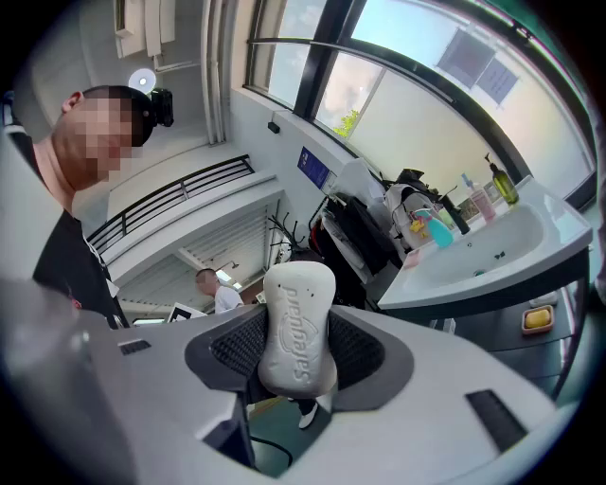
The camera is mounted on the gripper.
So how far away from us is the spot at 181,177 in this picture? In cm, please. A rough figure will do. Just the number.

222

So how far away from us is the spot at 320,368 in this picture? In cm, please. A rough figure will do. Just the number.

8

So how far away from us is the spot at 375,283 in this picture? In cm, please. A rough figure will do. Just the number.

165

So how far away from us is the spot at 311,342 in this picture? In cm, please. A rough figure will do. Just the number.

9

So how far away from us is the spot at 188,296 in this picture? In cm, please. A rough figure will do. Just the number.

349

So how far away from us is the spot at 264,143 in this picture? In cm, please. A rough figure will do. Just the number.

206

